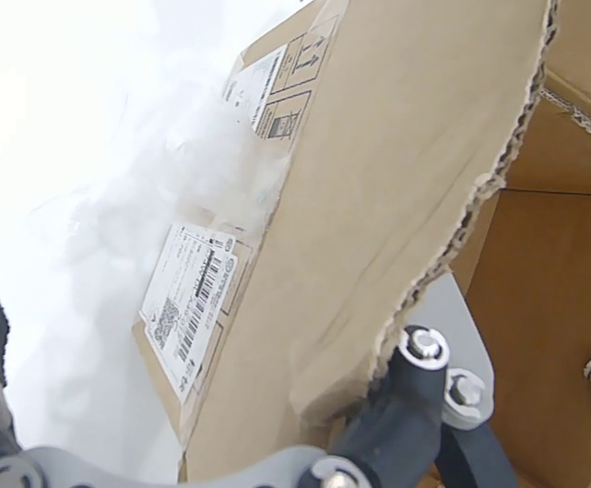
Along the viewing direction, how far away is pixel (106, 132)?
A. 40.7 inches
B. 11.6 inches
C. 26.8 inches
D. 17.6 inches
B.
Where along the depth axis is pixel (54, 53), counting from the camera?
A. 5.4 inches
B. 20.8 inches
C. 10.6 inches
C.
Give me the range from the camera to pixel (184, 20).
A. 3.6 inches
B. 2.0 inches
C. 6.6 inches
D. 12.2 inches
D.
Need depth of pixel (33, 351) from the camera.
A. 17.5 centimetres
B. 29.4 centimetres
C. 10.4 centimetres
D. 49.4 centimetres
B.
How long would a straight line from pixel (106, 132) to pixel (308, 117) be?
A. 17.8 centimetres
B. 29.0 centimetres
A.
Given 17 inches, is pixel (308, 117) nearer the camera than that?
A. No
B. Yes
B.
